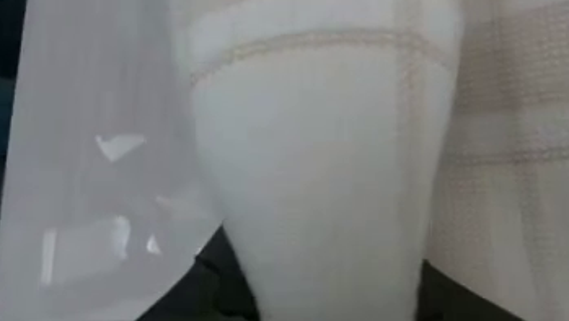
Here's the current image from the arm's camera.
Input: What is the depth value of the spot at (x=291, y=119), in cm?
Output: 7.6cm, roughly.
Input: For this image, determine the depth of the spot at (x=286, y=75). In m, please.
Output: Its depth is about 0.076m.
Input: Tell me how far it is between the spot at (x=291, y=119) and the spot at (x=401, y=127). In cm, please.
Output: I get 1.6cm.
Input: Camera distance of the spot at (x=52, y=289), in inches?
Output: 9.3in, roughly.
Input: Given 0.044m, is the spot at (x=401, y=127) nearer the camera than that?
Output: nope
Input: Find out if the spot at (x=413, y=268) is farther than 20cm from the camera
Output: nope
